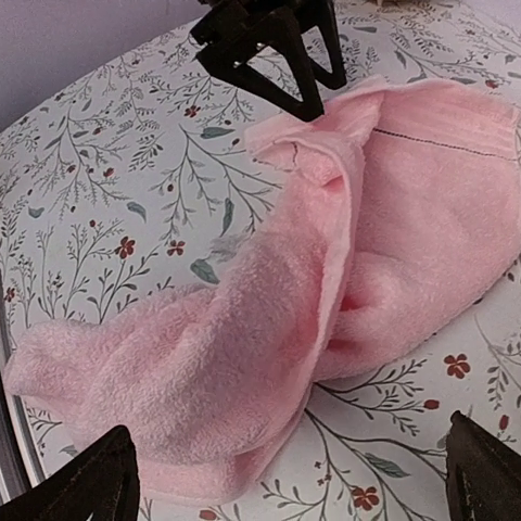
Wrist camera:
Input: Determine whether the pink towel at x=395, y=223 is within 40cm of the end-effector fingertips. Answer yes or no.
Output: Yes
